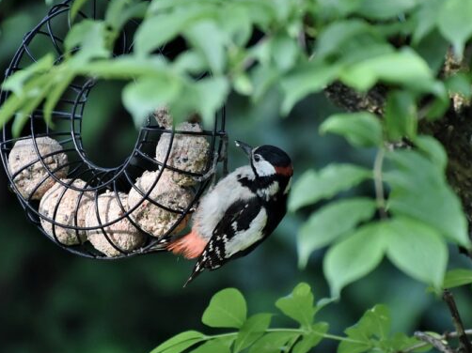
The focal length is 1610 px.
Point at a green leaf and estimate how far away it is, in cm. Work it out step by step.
Pixel: (426, 192)
Edges: (397, 150), (464, 246)
Size in the image = sqrt((464 - 397)^2 + (246 - 150)^2) = 117 px
True size: about 8.9 cm
Depth = focal length * true size / size in the image = 1610 * 8.9 / 117 = 122.5 cm
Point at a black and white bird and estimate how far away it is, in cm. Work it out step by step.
Pixel: (239, 210)
Edges: (186, 283), (286, 154)
Size in the image = sqrt((286 - 186)^2 + (283 - 154)^2) = 163 px
True size: about 20.0 cm
Depth = focal length * true size / size in the image = 1610 * 20.0 / 163 = 197.5 cm
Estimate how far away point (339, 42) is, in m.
1.250
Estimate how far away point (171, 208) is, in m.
1.808
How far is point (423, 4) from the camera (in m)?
1.301
